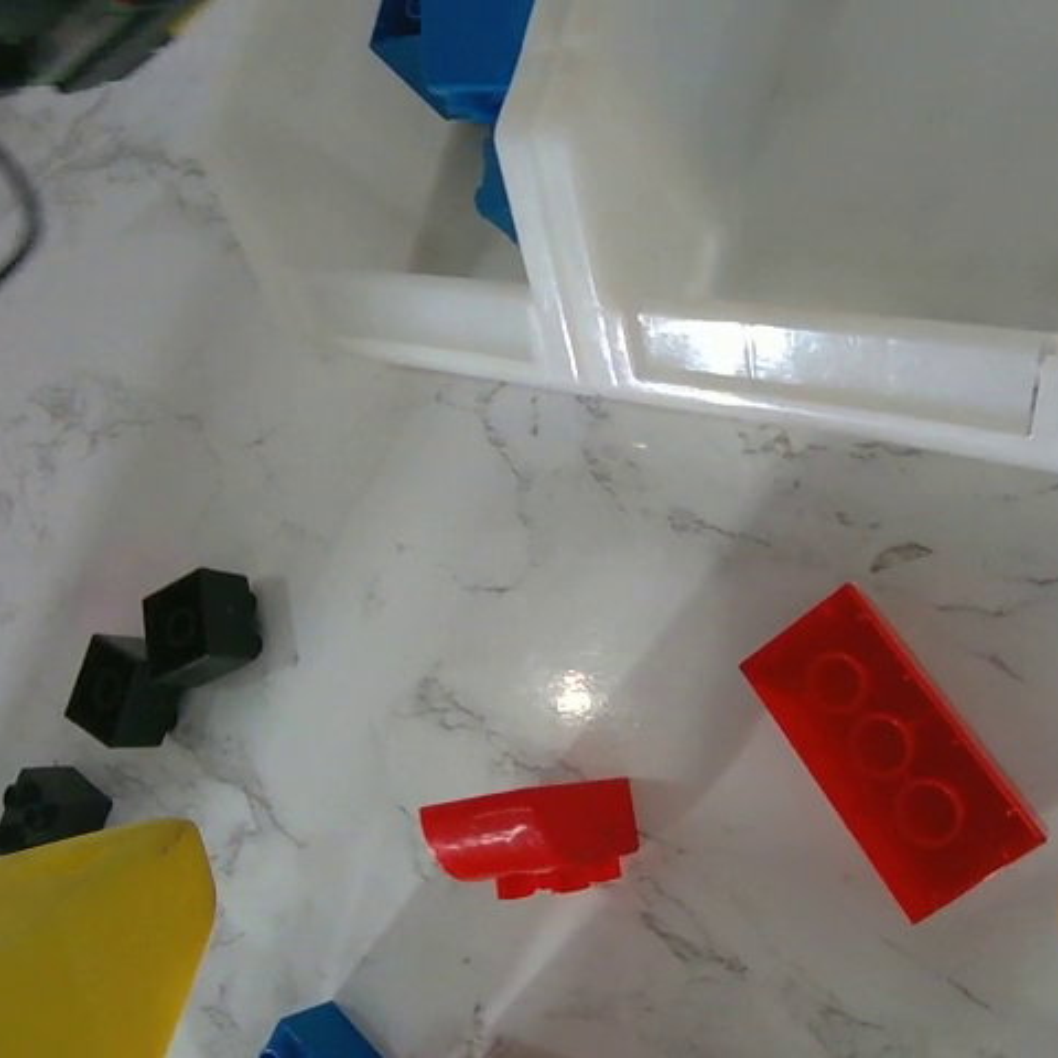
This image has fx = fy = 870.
Q1. Quick check: width of the translucent red lego at 920,792? Use meters. A rough figure will do. Reply in plain English.
A1. 0.03 metres

Q2. How long is the translucent red lego at 920,792 physically? Use meters. A rough figure will do. Reply in plain English.
A2. I'd say 0.06 metres.

Q3. Estimate the camera's range to the translucent red lego at 920,792. Use meters. A rough figure will do. Reply in plain English.
A3. Depth: 0.18 metres.

